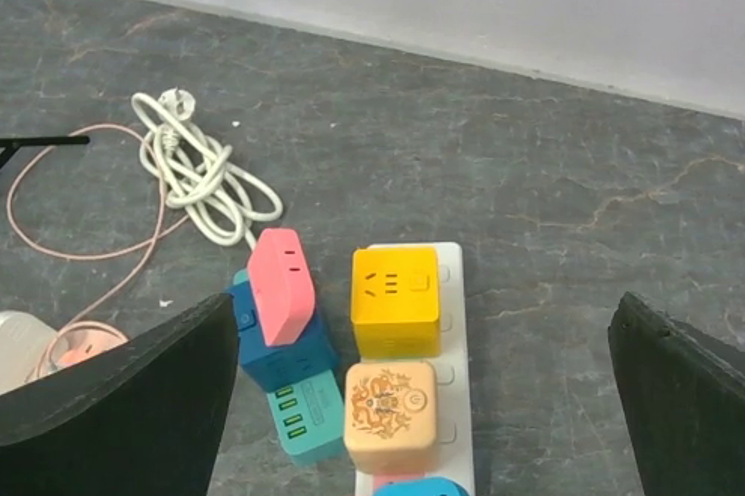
### Sweeping your eyes across the image from left to right, which do you reach first, the yellow cube at (396,301) or the pink adapter at (280,286)?
1) the yellow cube
2) the pink adapter
2

### Slicing the image top to bottom at a point between the yellow cube at (396,301) and the pink adapter at (280,286), would the yellow cube at (396,301) be in the right or left half?
1) right
2) left
1

